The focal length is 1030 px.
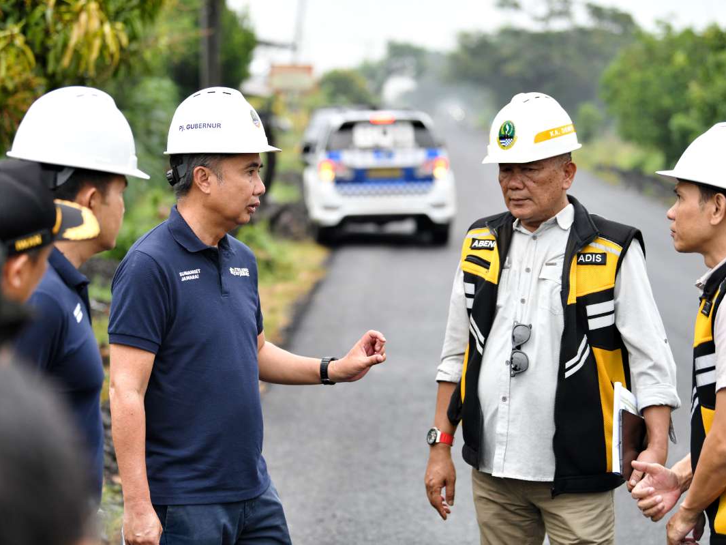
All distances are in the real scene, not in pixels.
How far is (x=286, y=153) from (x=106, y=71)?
1208 inches

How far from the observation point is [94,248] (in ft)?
9.95

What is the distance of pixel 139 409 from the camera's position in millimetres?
3128

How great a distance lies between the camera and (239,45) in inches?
909

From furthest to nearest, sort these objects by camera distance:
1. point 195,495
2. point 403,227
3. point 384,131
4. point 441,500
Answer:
point 403,227 → point 384,131 → point 441,500 → point 195,495

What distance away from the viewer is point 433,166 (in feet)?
51.2

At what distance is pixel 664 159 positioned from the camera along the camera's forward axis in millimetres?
27359

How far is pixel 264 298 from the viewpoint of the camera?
1204 cm

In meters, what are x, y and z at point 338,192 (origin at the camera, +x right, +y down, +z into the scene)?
(-0.37, -1.21, 15.59)

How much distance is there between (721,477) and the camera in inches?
116

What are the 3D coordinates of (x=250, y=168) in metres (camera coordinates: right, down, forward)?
(-0.39, -0.36, 3.56)

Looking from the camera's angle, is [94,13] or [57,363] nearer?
[57,363]

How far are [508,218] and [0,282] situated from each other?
259cm

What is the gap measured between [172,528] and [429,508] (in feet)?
9.97

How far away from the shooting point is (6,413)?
1112mm

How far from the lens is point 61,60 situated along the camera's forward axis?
7.01 metres

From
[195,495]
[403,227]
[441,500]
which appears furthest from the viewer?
[403,227]

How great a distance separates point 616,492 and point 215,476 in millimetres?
3763

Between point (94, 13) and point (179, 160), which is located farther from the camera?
point (94, 13)

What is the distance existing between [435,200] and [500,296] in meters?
12.0

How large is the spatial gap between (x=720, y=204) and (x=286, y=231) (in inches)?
558

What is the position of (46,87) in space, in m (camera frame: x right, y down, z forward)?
(-2.22, -1.30, 7.23)

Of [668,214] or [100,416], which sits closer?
[100,416]
